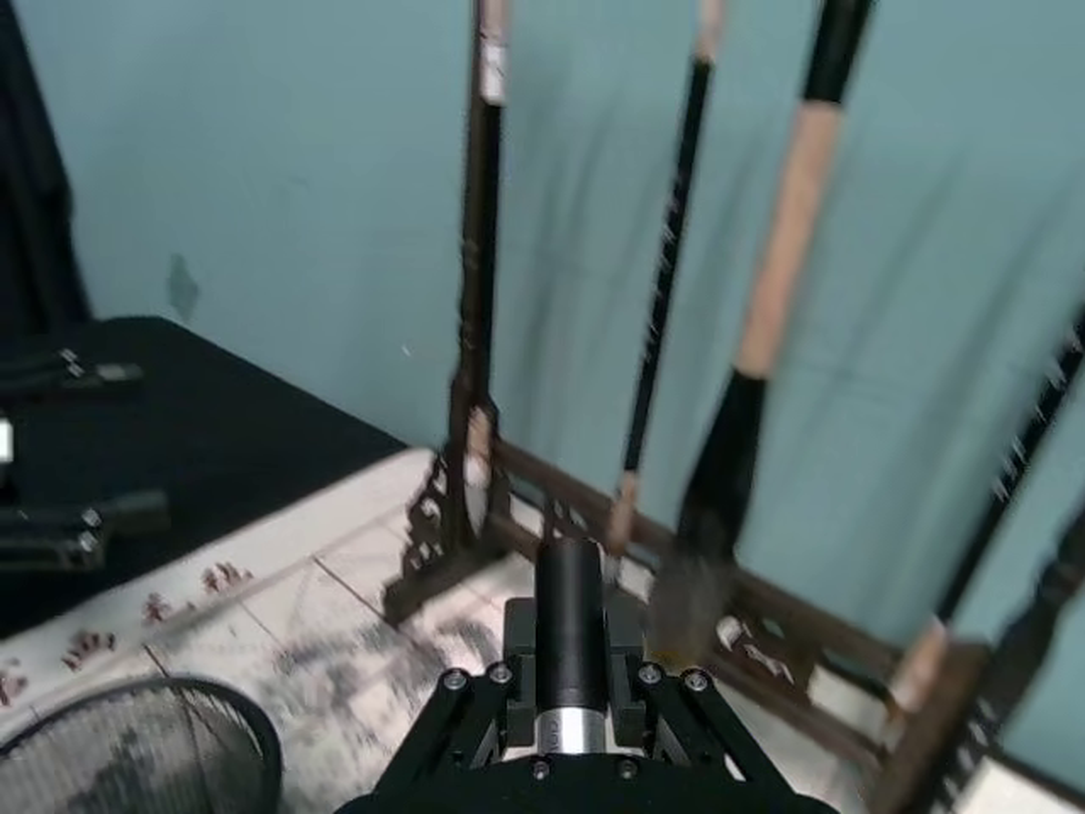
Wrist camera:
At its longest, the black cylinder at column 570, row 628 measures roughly 3.9 cm.
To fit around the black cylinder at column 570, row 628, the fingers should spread 1.6 cm.
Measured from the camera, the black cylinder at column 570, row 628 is 15.4 cm away.
